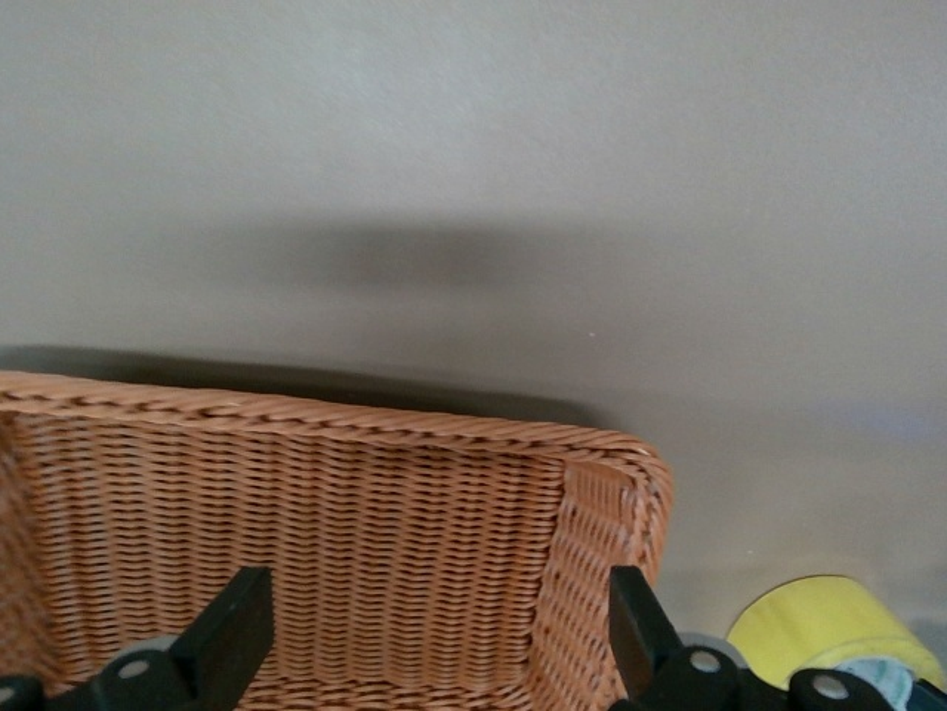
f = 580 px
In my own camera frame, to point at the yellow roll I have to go down.
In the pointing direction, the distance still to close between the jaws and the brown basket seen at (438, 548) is 155 millimetres.
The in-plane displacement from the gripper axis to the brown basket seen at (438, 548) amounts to 12 millimetres left and 57 millimetres down.
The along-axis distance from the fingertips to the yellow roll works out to 163 millimetres.
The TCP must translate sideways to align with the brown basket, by 12 millimetres left.
